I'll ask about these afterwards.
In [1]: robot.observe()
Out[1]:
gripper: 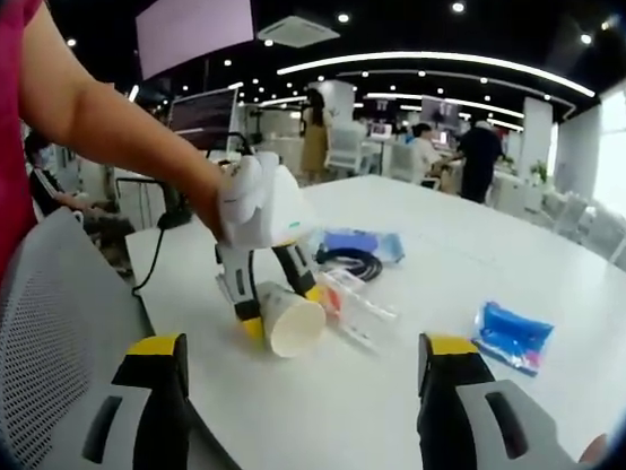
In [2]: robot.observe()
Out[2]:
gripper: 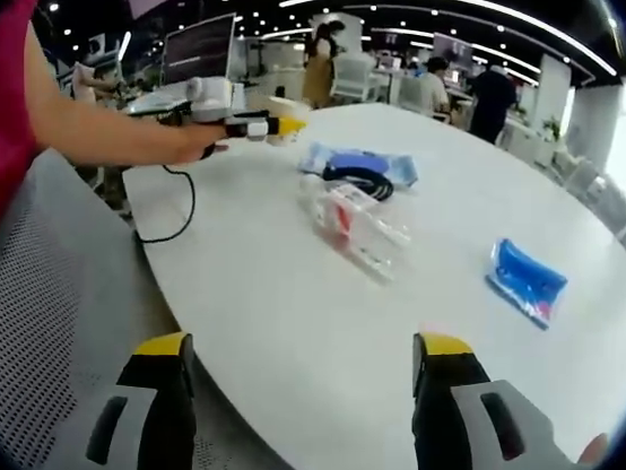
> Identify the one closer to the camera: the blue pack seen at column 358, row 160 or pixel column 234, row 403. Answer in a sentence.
Pixel column 234, row 403 is closest.
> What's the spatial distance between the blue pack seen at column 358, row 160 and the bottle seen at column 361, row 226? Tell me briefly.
Estimated: 23.0 centimetres.
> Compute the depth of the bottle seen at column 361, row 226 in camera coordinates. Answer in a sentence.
I'd estimate 25.8 centimetres.
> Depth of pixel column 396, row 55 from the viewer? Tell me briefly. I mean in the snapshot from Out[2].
Close to 258.2 centimetres.
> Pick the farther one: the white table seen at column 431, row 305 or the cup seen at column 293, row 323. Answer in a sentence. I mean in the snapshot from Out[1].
The white table is the farther one.
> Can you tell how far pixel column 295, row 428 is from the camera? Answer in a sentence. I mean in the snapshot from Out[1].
I'd say 16.6 centimetres.
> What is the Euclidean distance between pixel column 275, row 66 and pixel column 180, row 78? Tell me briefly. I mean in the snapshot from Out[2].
501.0 centimetres or so.
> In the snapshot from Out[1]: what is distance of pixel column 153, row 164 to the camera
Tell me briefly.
About 18.6 centimetres.
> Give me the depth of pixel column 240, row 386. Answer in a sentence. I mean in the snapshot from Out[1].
It's 20.4 centimetres away.
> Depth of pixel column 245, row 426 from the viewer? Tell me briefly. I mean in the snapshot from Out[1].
Around 16.2 centimetres.
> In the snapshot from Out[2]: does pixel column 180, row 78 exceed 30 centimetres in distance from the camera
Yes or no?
yes
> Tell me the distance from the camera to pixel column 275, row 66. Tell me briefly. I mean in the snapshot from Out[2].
Roughly 437.7 centimetres.
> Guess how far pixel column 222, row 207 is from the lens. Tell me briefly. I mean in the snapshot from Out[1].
16.8 centimetres.
